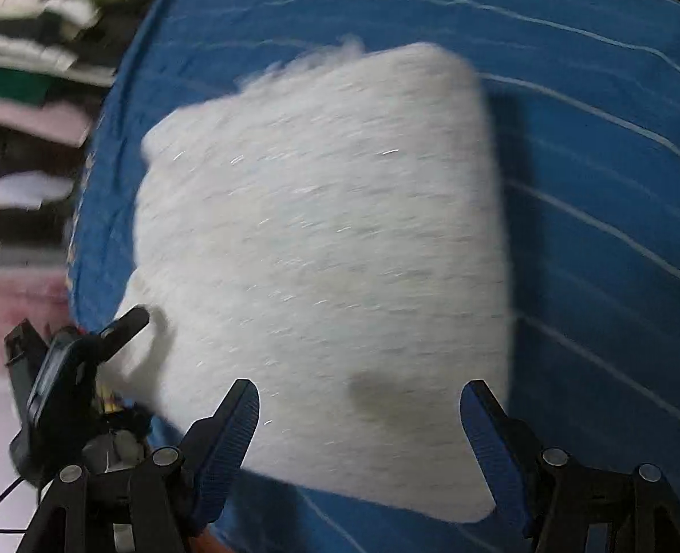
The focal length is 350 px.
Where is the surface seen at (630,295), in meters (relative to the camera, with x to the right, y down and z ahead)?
(0.137, 0.006, 0.127)

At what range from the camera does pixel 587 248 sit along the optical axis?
0.14m

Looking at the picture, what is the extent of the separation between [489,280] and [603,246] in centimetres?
6.3

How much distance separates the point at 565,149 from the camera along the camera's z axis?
15.0 cm

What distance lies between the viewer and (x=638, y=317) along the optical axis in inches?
4.86

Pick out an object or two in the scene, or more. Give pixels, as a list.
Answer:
- white fluffy garment (321, 260)
- blue striped bedspread (648, 191)

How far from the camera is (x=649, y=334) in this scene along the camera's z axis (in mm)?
119

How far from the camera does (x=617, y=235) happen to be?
13.2cm

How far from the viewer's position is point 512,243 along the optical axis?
6.45 inches

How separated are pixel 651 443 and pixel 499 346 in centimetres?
10.1

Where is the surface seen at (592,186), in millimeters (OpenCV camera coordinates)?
(124, -48, 141)

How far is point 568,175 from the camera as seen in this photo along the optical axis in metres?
0.15

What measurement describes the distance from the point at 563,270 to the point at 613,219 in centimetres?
3.8

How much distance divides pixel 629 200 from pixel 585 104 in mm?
57

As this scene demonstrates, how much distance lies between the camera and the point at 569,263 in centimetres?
14.7
